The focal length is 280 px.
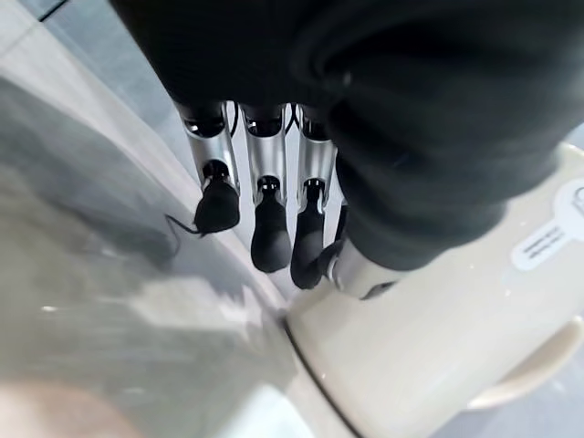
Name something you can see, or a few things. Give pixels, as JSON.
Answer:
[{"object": "cream cup", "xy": [455, 338]}]

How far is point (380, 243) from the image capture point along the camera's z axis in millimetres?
73

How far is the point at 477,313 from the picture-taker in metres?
0.119

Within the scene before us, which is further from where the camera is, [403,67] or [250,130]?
[250,130]

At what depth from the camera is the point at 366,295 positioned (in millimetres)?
106

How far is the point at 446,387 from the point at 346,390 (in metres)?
0.041

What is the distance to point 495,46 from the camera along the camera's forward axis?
0.038 meters

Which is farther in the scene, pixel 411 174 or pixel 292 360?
pixel 292 360

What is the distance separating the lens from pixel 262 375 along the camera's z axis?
0.087m

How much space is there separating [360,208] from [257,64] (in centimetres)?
3.8

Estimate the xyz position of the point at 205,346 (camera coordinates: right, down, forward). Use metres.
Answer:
(-0.023, 0.028, 0.071)

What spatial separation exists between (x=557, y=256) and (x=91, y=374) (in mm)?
157

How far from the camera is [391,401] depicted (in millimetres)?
118

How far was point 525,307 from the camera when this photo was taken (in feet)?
0.382

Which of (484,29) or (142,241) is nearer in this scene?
(484,29)

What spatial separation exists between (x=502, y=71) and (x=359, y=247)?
0.165 ft

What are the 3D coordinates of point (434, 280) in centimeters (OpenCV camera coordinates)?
(6.0, 1.9, 12.5)

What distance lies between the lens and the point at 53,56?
0.491 feet
